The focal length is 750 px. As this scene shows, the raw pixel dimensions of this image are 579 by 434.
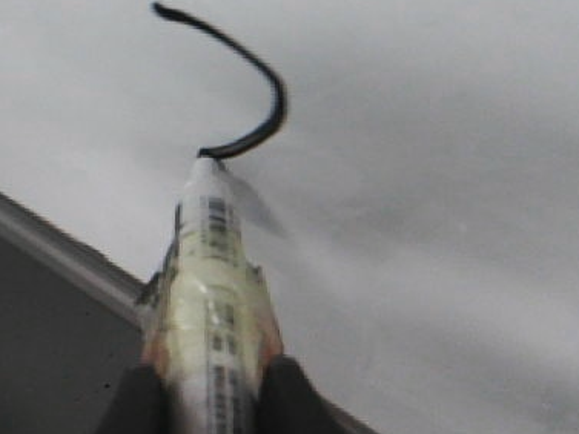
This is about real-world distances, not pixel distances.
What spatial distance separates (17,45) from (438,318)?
0.426ft

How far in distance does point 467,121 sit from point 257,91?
0.046m

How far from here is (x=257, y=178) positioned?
0.589 feet

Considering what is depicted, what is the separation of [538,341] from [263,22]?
0.287 feet

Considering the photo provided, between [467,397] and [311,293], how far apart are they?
0.044 meters

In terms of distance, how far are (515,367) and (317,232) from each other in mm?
52

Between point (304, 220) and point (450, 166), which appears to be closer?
point (450, 166)

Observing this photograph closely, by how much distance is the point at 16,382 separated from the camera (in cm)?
108.4

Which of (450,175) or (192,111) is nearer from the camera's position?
(450,175)

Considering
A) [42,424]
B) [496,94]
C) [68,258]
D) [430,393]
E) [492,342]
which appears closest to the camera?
[496,94]

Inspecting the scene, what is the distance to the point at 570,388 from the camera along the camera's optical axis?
0.166 metres

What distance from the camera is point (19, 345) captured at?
1.101 m

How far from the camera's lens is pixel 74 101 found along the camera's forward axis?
0.199 m

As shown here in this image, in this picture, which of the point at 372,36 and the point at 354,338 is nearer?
the point at 372,36

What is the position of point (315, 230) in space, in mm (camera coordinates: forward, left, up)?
(179, -6, -3)

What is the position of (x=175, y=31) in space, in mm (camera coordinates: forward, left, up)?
(167, 25, 42)

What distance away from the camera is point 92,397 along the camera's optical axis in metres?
1.063

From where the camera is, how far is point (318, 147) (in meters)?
0.165

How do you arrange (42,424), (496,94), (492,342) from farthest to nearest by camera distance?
(42,424), (492,342), (496,94)

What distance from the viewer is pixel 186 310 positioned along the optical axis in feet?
0.402

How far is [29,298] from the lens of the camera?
112.2 centimetres

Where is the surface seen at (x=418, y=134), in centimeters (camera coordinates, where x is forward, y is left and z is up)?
(15.0, -2.5, 1.6)

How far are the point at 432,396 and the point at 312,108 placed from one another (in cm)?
8.1
